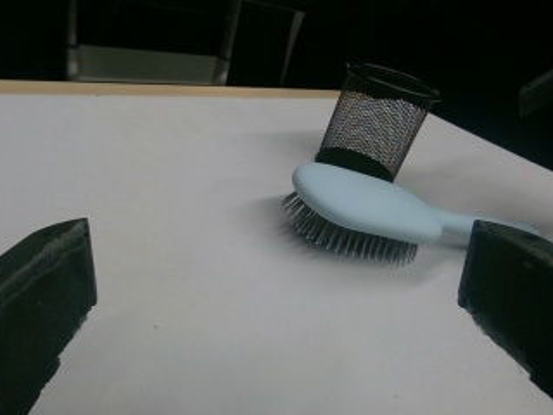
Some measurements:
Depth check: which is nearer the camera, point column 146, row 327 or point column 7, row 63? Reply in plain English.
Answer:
The nearer one is point column 146, row 327.
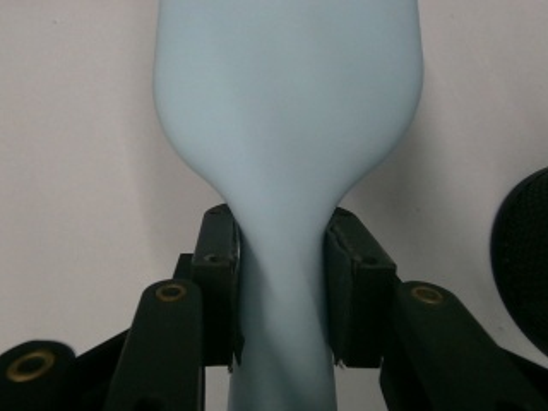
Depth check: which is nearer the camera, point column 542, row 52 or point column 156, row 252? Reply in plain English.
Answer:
The nearer one is point column 156, row 252.
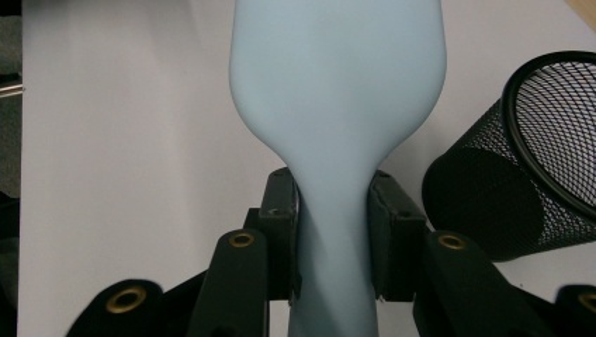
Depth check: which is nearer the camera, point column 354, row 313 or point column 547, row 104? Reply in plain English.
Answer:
The nearer one is point column 354, row 313.
